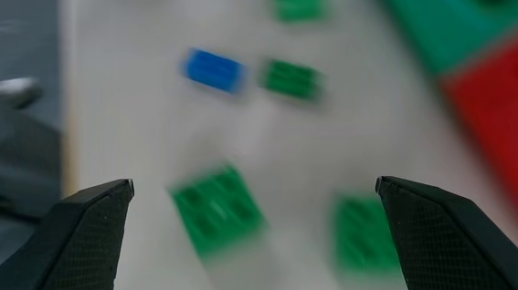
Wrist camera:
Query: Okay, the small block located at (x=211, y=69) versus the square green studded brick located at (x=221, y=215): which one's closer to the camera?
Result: Should be the square green studded brick.
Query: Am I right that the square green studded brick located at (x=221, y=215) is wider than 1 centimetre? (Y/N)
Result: Y
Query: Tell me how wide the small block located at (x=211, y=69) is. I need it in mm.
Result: Just about 19 millimetres.
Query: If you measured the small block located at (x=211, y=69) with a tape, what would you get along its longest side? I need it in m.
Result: About 0.033 metres, I think.
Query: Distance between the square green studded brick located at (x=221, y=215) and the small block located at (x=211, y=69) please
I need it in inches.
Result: It's about 3.6 inches.
